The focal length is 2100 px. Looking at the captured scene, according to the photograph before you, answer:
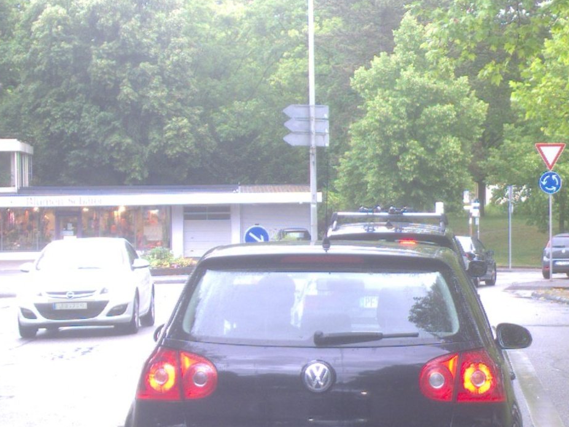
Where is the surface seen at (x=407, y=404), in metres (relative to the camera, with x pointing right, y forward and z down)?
(0.50, 8.46, 0.76)

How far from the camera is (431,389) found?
8149mm

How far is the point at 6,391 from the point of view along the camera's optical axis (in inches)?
806

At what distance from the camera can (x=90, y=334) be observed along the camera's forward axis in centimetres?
3177

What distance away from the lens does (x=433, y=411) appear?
8347 mm

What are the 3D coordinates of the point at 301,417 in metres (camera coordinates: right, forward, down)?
(0.07, 8.38, 0.81)

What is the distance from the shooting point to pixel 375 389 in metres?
8.36

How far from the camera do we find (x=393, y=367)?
8.51 meters

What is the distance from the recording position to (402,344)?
985 centimetres

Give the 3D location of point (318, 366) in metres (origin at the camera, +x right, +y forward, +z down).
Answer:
(0.14, 8.45, 0.61)

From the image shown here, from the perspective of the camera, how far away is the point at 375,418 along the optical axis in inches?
330

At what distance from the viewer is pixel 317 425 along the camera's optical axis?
8.37m
